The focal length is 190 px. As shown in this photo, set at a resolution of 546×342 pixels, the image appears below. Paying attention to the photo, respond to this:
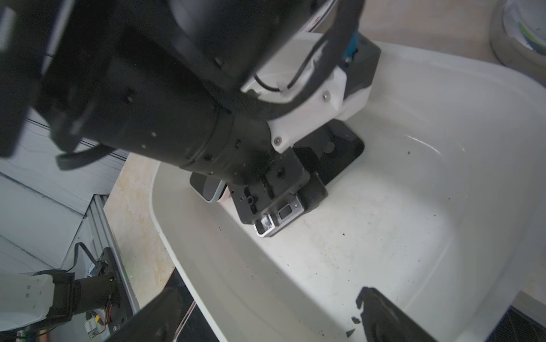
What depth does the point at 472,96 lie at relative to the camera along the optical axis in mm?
135

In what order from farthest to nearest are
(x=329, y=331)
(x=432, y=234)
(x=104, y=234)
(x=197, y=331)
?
1. (x=104, y=234)
2. (x=197, y=331)
3. (x=329, y=331)
4. (x=432, y=234)

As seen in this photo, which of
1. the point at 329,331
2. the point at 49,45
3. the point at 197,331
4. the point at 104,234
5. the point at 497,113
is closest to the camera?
the point at 49,45

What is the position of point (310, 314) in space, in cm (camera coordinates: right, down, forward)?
(4.6, 13.9, 21.5)

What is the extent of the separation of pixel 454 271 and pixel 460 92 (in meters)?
0.135

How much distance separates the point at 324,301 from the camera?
0.692ft

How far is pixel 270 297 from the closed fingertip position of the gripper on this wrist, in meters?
0.160

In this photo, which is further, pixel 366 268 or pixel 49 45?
pixel 366 268

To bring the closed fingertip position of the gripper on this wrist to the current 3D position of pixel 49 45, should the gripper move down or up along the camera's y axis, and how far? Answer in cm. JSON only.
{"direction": "up", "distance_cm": 9.1}

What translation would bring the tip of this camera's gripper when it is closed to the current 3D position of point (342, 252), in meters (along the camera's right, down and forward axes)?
(0.079, 0.022, 0.115)

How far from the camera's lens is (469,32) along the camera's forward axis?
190 mm

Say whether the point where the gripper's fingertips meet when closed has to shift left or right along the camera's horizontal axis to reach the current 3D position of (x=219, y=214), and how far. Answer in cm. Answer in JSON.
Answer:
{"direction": "left", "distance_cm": 8.0}

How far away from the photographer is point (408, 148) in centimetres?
19.6

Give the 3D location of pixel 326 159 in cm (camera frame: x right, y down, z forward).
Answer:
(6.8, -2.4, 22.8)

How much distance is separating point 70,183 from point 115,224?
0.637 feet

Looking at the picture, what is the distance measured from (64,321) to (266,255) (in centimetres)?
40.7

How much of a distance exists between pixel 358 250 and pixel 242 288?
141mm

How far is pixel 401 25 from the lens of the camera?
22.4 centimetres

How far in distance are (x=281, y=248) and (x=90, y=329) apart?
0.491 metres

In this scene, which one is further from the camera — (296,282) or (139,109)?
(296,282)

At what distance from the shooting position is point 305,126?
0.136 metres

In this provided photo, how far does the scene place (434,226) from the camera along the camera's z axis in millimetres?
175

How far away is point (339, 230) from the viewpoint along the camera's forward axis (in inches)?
8.48

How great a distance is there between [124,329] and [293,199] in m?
0.119

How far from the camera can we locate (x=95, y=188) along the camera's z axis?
561mm

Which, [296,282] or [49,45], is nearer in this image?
[49,45]

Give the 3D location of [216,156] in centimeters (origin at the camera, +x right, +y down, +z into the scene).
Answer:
(-3.1, -1.3, 11.3)
